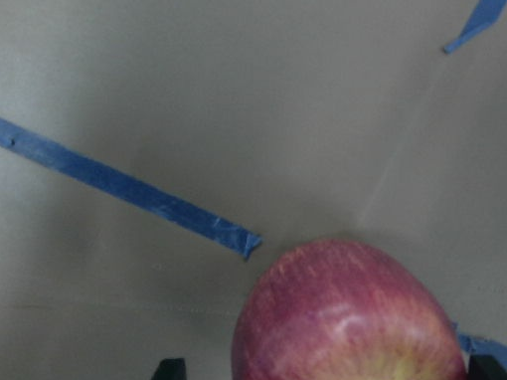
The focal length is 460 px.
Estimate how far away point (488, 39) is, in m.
0.172
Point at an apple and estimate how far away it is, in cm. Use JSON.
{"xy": [346, 350], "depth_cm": 12.9}
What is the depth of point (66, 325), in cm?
18.5
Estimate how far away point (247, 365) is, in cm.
13.9
